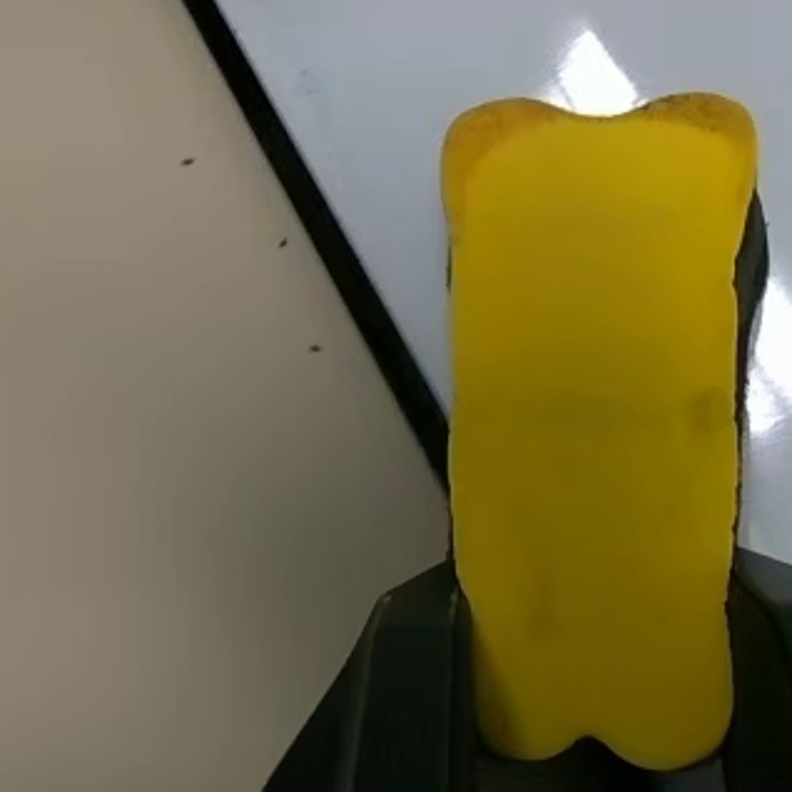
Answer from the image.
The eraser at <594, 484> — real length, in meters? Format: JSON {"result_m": 0.058}
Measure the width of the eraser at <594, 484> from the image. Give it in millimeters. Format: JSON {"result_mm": 26}
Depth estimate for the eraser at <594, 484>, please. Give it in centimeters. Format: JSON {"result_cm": 8.6}
